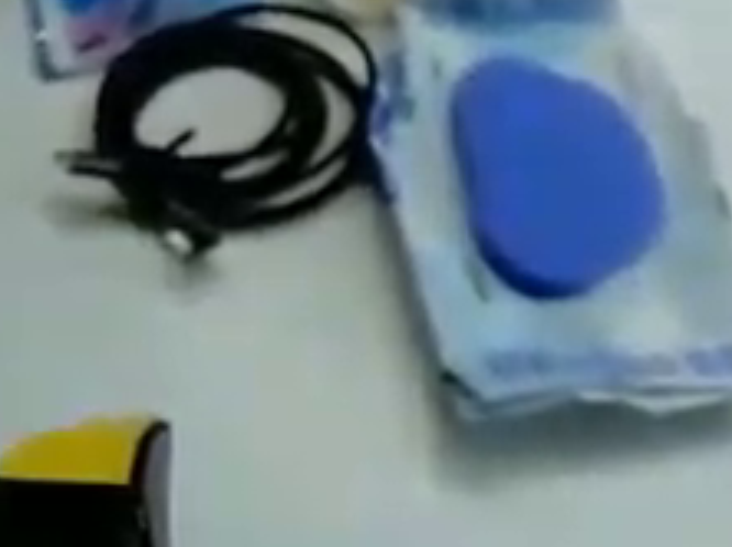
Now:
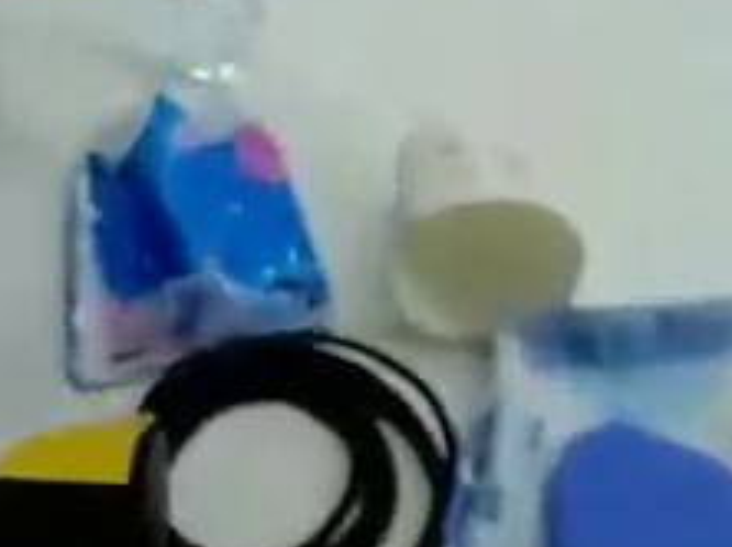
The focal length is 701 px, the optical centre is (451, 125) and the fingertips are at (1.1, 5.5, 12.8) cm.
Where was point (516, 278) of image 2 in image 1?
out of view
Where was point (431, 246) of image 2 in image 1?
out of view
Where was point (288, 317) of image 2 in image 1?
out of view
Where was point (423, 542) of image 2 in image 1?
[352, 136]
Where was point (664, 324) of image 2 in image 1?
out of view
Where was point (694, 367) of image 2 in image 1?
[565, 26]
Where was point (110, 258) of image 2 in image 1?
out of view
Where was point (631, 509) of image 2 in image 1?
[526, 119]
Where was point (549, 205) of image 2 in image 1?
out of view
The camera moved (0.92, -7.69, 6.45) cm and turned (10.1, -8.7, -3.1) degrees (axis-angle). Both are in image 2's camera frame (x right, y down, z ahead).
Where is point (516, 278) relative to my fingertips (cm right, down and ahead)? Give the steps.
Same point in image 1: out of view, so can't triangulate
Estimated depth ≈ 25.1 cm
Right of the camera = (x − centre x) × depth ÷ focal length = (516 − 451) × 25.1 ÷ 701 = 2.3 cm
Down from the camera = (y − centre y) × depth ÷ focal length = (278 − 125) × 25.1 ÷ 701 = 5.5 cm
From the fingertips = (right, down, depth) − fingertips = (2.3, 5.5, 25.1) − (1.1, 5.5, 12.8) = (1.2, 0.0, 12.3) cm
Would the fingertips close on that exact spot? no
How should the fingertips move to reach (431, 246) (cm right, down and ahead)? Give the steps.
Same point in image 1: out of view, so can't triangulate
Estimated depth ≈ 24.0 cm
Right of the camera = (x − centre x) × depth ÷ focal length = (431 − 451) × 24.0 ÷ 701 = -0.7 cm
Down from the camera = (y − centre y) × depth ÷ focal length = (246 − 125) × 24.0 ÷ 701 = 4.1 cm
From the fingertips = (right, down, depth) − fingertips = (-0.7, 4.1, 24.0) − (1.1, 5.5, 12.8) = (-1.8, -1.4, 11.2) cm
Would the fingertips close on that exact spot? no
